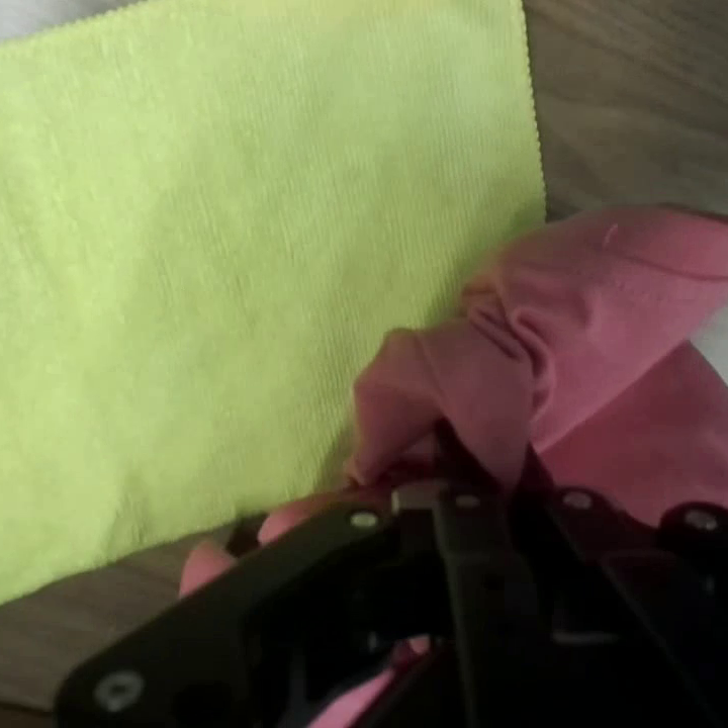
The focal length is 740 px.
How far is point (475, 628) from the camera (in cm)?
8.8
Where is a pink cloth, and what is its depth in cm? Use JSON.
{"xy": [565, 372], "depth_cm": 17.4}
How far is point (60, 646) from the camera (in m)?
0.26
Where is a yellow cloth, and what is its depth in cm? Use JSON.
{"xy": [71, 251], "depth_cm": 22.1}
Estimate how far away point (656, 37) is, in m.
0.23
